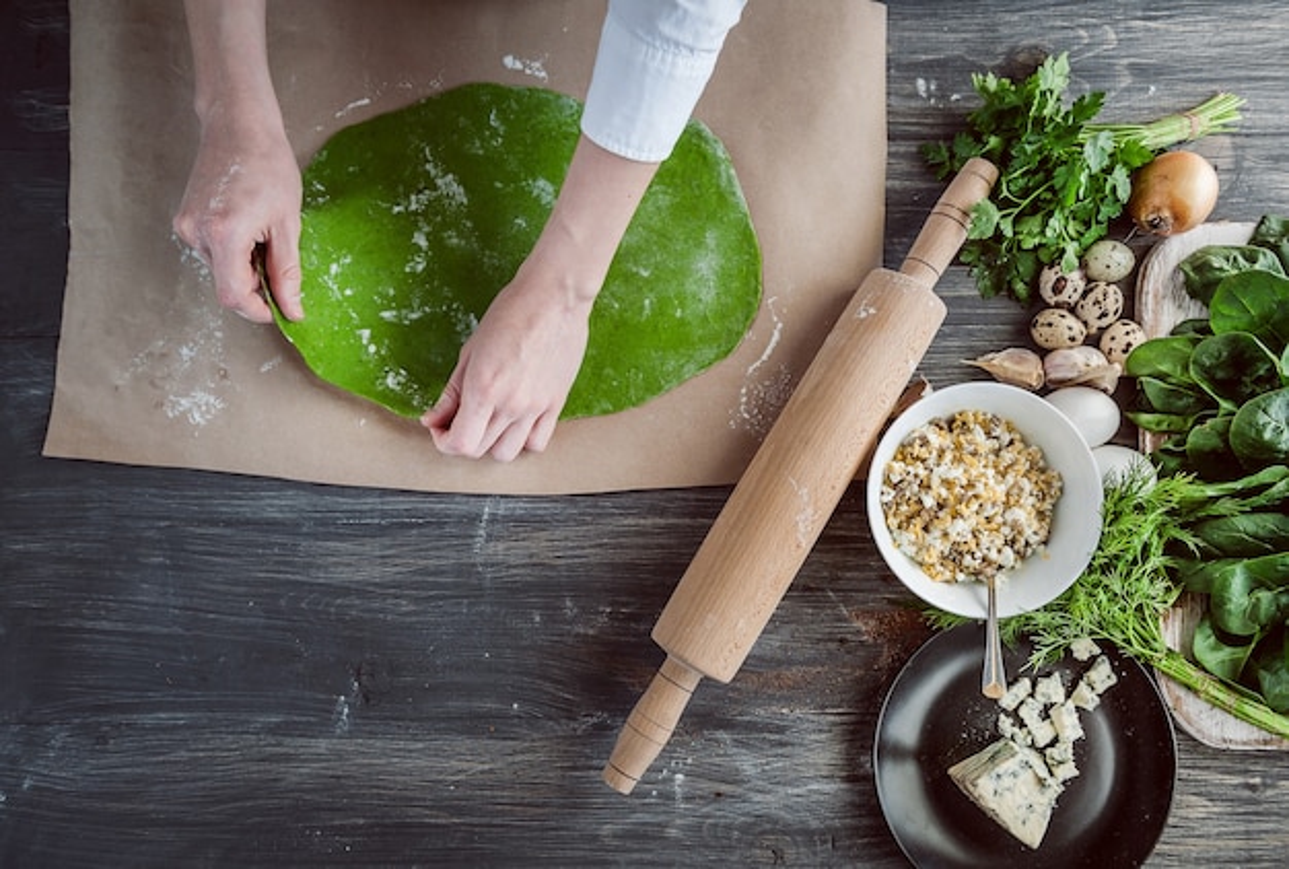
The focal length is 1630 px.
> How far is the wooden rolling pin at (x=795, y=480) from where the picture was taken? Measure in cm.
97 cm
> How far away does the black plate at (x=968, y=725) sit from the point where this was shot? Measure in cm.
101 cm
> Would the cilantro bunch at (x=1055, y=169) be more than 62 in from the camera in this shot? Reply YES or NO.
NO
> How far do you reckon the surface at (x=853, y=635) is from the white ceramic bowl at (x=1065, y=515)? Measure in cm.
15 cm
